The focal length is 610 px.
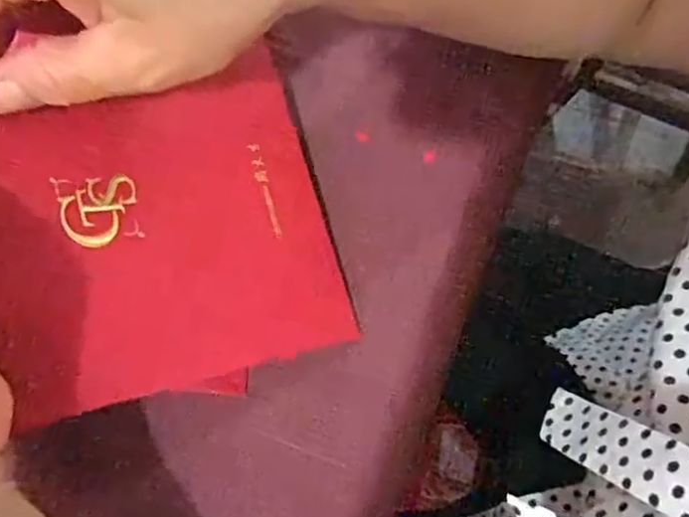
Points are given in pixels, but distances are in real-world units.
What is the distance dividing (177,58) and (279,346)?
0.354ft

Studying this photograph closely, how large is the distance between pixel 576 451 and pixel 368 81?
18.2 cm

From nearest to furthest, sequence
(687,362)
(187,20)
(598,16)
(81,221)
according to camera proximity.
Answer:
1. (187,20)
2. (81,221)
3. (687,362)
4. (598,16)

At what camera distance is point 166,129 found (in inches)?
9.57

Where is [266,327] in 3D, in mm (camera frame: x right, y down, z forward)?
(-31, 27, 233)

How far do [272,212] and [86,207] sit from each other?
7.2cm

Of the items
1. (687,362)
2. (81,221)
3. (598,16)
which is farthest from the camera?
(598,16)

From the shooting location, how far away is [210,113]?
25.1 cm

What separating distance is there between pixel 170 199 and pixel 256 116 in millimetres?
52

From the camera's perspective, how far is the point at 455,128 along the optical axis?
285mm

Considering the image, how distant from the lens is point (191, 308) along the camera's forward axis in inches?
8.93

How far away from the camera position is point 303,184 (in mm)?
258

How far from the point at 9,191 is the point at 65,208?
19 millimetres

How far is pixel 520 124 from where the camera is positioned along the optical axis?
28.6cm

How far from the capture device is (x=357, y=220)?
281 millimetres

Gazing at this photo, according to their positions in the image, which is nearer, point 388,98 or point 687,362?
point 687,362

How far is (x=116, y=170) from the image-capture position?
232mm

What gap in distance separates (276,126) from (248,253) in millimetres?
58

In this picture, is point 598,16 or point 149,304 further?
point 598,16

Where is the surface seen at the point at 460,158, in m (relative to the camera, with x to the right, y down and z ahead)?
(0.051, -0.045, 0.283)

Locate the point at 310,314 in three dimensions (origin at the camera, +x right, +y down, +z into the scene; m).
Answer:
(-0.014, 0.023, 0.241)

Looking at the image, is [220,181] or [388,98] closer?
[220,181]

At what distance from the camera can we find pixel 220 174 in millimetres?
248
